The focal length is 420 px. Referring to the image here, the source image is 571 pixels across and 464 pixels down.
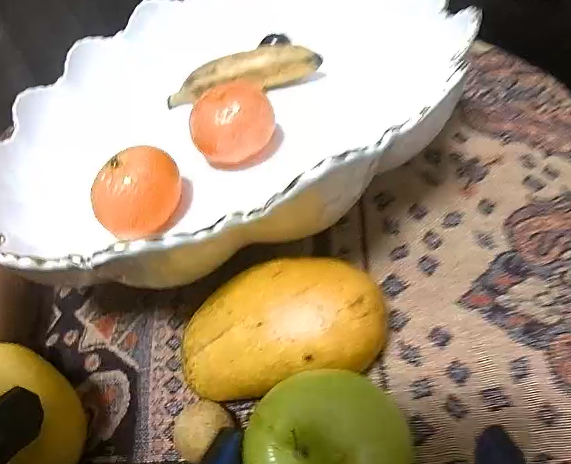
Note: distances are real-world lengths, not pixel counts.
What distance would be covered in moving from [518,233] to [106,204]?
0.622 feet

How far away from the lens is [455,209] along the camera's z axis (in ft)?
0.60

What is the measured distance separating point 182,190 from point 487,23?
30.2 cm

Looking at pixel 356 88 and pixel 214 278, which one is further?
pixel 356 88

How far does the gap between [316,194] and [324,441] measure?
0.224 ft

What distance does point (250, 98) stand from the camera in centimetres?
20.6

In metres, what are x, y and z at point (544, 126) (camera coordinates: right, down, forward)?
(0.147, -0.070, 0.209)

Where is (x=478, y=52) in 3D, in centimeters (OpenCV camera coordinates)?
(13.5, -14.3, 27.3)

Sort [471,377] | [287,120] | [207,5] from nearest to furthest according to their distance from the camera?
[471,377], [287,120], [207,5]

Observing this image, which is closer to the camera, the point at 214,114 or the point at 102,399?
the point at 102,399

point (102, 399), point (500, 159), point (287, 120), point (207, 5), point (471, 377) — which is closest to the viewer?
point (471, 377)

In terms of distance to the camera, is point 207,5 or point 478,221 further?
point 207,5

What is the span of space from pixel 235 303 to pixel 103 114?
0.22m

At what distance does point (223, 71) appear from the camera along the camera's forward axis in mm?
254

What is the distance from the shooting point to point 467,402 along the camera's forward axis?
12.7 centimetres

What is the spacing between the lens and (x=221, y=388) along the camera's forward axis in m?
0.14

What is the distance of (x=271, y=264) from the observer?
14.7 cm

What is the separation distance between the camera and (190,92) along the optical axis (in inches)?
10.53

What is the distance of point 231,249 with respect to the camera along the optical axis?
0.463ft

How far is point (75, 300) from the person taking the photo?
0.672 ft

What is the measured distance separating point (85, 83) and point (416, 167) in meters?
0.25

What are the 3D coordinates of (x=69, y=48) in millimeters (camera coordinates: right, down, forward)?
(-312, -273, 501)

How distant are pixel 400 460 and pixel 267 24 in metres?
0.30
